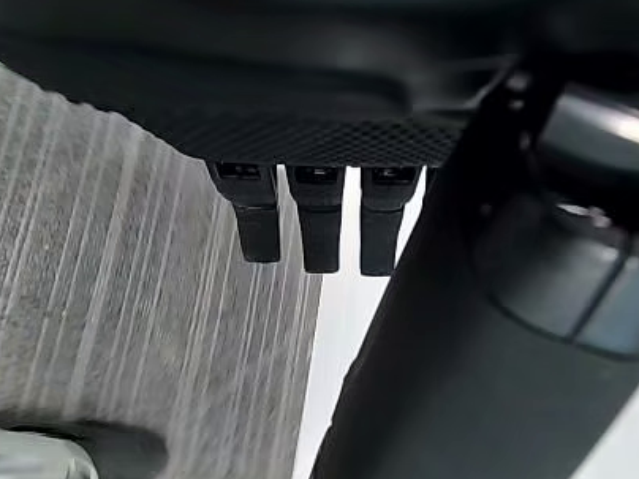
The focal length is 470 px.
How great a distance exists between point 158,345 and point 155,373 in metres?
0.034

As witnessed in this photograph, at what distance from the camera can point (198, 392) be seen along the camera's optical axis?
578mm

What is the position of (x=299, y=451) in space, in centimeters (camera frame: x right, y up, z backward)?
(-2.7, -28.3, -60.0)

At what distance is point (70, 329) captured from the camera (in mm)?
547

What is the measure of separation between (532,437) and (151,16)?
0.060 meters

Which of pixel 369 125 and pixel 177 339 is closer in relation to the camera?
pixel 369 125

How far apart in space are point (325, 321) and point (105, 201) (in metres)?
0.312

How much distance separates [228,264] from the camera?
64.1 centimetres

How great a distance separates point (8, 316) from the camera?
1.738ft

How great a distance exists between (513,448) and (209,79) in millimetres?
55

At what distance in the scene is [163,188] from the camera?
0.635 meters

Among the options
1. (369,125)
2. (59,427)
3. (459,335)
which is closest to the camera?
(459,335)

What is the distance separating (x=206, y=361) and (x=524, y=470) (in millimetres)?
580

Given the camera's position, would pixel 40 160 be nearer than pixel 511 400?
No

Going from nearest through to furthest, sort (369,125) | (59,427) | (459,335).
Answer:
(459,335)
(369,125)
(59,427)

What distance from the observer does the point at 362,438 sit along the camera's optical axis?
0.057m

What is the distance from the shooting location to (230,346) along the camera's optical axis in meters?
0.610

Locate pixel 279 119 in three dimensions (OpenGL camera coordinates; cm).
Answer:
(-0.6, 1.8, -7.7)

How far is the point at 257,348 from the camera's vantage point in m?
0.623

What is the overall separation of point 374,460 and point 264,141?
0.185 ft

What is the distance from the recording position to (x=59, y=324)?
1.787 ft

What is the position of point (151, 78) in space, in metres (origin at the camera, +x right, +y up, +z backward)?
(-0.019, 0.018, -0.058)

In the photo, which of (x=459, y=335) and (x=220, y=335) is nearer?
(x=459, y=335)
